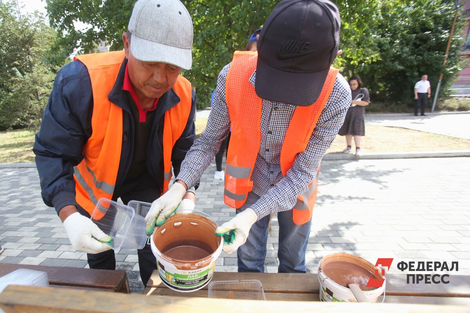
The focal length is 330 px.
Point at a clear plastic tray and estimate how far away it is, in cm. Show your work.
Pixel: (237, 289)
Opposite edges: (208, 288), (263, 290)
Apparent span = sqrt((263 - 208)^2 + (290 - 288)^2) = 55 px
Real span ≈ 17.1 cm
Depth = focal length * real span / apparent span = 330 * 17.1 / 55 = 102.6 cm
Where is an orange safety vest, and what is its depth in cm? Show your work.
Pixel: (252, 134)
Opposite edges: (250, 52), (297, 224)
Apparent span = sqrt((297 - 250)^2 + (224 - 52)^2) = 178 px
Real span ≈ 60.8 cm
Depth = focal length * real span / apparent span = 330 * 60.8 / 178 = 112.7 cm
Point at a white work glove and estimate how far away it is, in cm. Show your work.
Pixel: (164, 207)
Opposite edges: (145, 232), (182, 185)
Apparent span = sqrt((182 - 145)^2 + (232 - 185)^2) = 60 px
Real span ≈ 20.0 cm
Depth = focal length * real span / apparent span = 330 * 20.0 / 60 = 110.0 cm
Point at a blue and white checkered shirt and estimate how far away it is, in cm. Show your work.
Pixel: (269, 147)
Opposite edges: (181, 166), (341, 124)
Apparent span = sqrt((341 - 181)^2 + (166 - 124)^2) = 165 px
Real span ≈ 56.3 cm
Depth = focal length * real span / apparent span = 330 * 56.3 / 165 = 112.6 cm
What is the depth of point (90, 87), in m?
1.114
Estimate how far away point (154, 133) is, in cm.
126.1
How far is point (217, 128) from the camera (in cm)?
122.5
